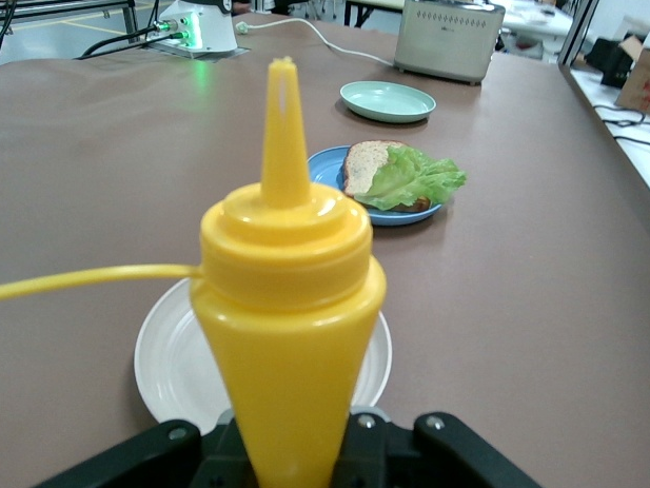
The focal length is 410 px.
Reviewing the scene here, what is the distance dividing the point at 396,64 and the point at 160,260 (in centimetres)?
93.2

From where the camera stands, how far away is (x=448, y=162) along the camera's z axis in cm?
55.8

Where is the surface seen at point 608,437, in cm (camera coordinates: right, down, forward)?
(21.9, 15.0, 30.9)

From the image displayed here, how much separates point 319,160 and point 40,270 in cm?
36.4

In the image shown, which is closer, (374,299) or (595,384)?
(374,299)

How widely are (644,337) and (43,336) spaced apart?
1.805 feet

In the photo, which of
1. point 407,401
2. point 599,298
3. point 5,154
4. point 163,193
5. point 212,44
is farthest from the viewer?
point 212,44

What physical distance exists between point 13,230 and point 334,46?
1051 mm

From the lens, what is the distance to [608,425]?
31.7 centimetres

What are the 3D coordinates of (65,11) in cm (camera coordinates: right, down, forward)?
(-97.1, -87.3, 152.6)

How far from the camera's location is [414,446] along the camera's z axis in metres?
0.104

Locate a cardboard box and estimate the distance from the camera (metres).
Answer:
[643, 77], 1.046 metres

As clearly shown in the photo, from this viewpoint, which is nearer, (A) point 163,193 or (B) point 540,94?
(A) point 163,193

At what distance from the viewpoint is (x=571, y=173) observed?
0.693 m

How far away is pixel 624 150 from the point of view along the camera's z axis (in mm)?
809

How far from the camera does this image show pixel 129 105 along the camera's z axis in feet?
2.399

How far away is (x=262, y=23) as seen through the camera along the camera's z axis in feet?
4.651

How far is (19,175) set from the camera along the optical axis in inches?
20.31
